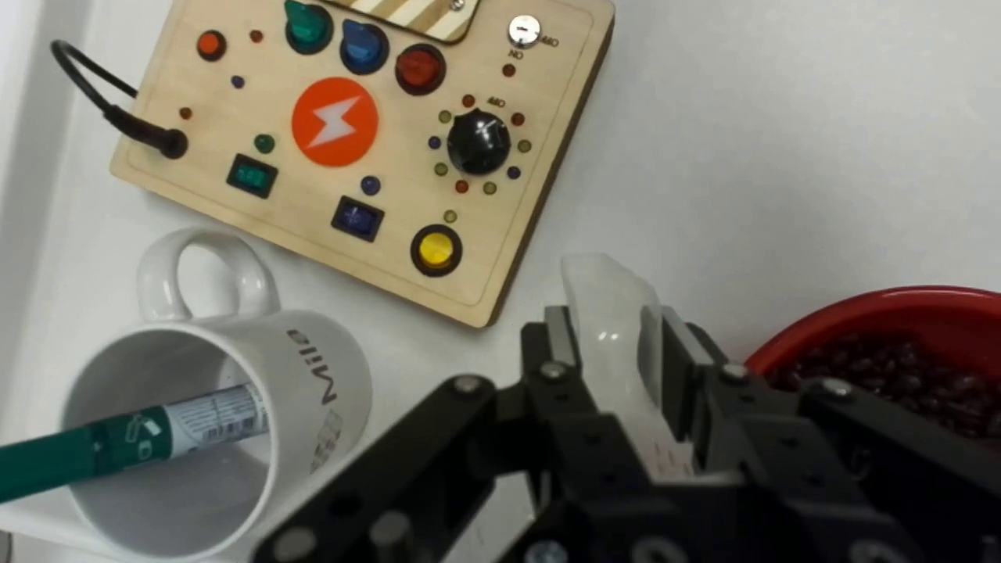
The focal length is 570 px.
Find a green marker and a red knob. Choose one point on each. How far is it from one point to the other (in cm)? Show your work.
Green marker: at (116, 446), depth ≈ 19.0 cm
Red knob: at (420, 68), depth ≈ 24.5 cm
Offset in the image plane ≈ 17.3 cm
Depth offset = 24.5 - 19.0 = 5.5 cm
Distance = sqrt(offset in the image plane^2 + depth offset^2) = sqrt(17.3^2 + 5.5^2) = 18.2 cm
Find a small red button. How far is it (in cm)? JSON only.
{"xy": [212, 45], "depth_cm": 26.1}
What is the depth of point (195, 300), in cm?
29.8
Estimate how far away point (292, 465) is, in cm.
19.7
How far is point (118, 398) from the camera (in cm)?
21.2
